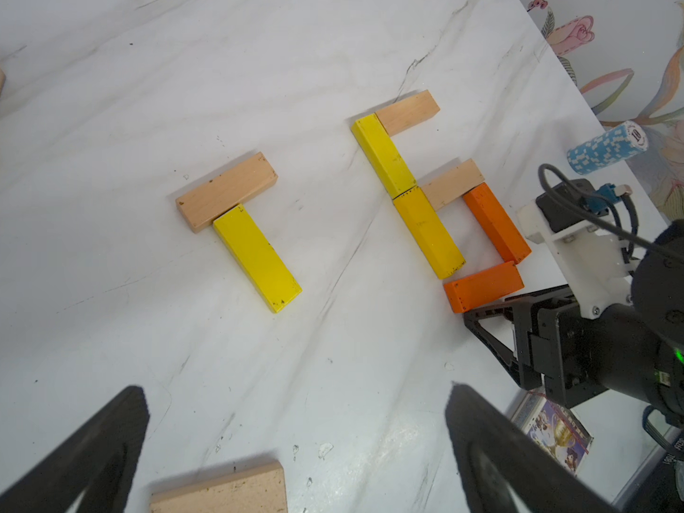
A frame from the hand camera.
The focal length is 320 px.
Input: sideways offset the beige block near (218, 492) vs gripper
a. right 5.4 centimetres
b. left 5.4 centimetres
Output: b
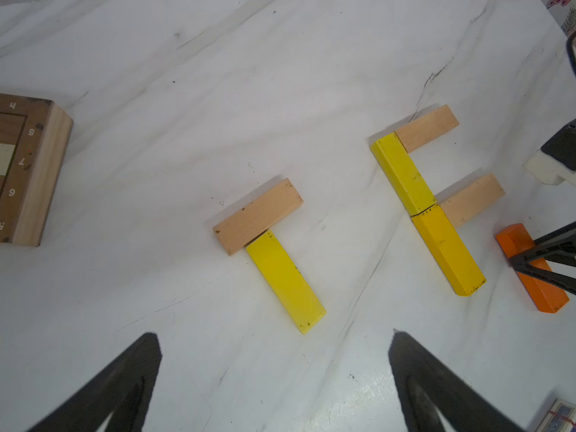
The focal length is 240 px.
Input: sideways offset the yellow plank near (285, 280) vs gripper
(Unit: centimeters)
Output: Right 0.8 centimetres.
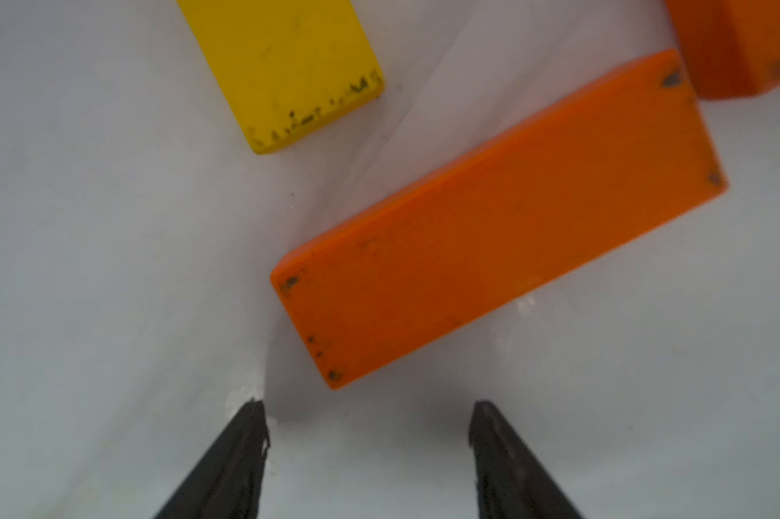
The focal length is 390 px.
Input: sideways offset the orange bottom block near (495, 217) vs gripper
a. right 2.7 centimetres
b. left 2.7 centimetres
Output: a
